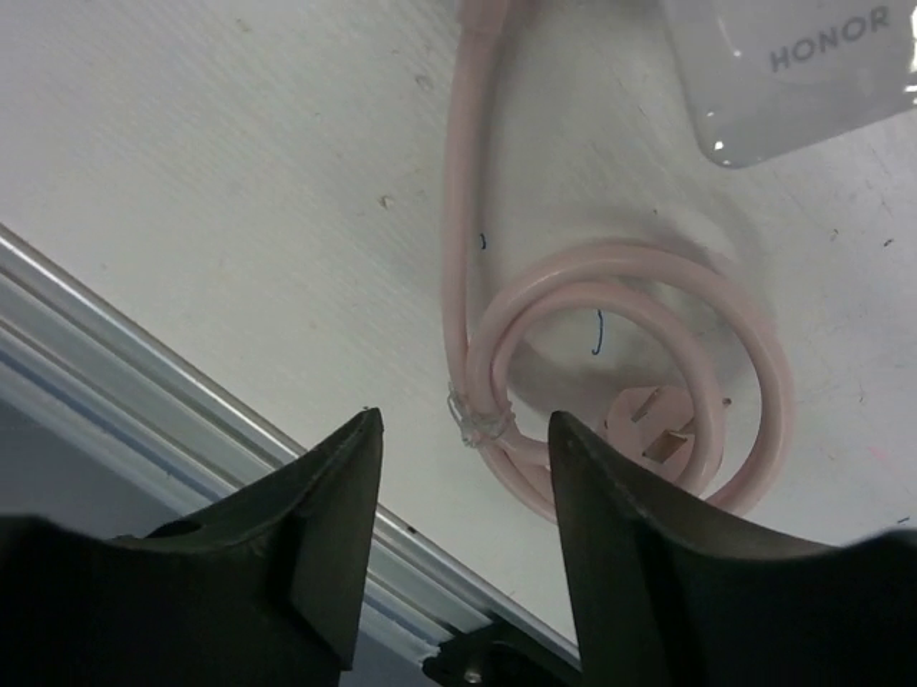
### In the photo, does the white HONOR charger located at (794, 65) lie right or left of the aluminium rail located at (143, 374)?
right

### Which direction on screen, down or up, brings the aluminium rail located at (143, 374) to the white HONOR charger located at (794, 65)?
up

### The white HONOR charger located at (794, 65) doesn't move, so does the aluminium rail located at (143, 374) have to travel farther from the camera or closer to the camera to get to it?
closer

